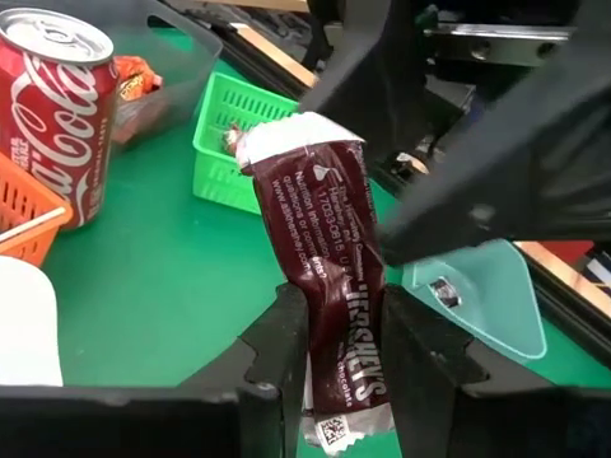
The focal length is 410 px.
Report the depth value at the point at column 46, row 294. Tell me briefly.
Close to 0.154 meters.
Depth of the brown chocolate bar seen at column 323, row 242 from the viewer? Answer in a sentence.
The camera is 0.098 meters from the brown chocolate bar seen at column 323, row 242.
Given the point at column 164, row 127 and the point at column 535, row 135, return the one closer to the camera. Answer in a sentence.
That's the point at column 535, row 135.
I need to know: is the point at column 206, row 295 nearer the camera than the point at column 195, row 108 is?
Yes.
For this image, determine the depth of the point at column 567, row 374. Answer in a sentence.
Its depth is about 0.405 meters.
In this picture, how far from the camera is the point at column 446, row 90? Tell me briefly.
Roughly 0.435 meters from the viewpoint.
